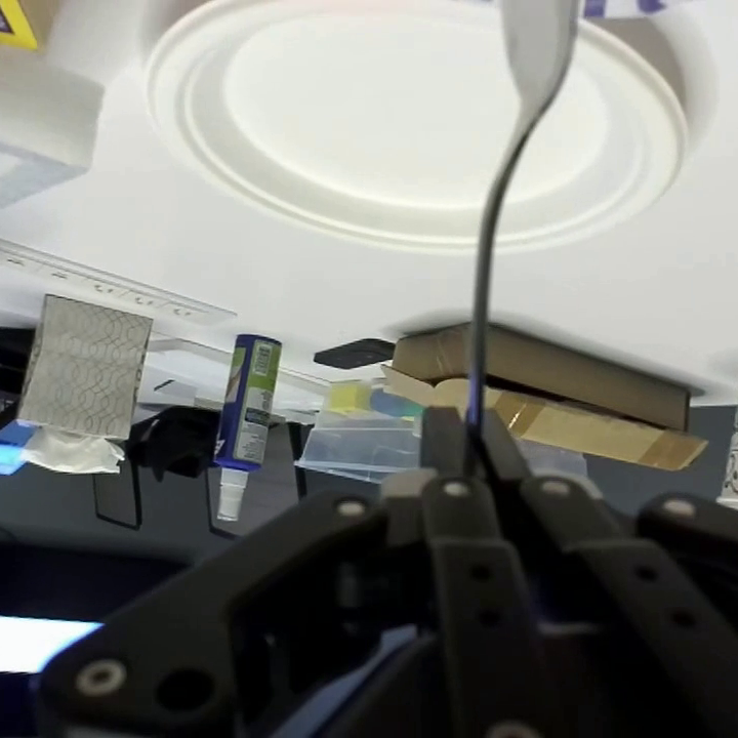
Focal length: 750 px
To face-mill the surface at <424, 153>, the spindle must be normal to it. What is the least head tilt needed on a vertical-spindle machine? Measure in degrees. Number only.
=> 0
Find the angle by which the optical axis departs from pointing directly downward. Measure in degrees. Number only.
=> 78
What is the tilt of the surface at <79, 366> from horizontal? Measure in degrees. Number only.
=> 85
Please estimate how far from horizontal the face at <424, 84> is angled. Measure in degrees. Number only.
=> 1
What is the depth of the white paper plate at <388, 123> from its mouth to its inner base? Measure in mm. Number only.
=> 18
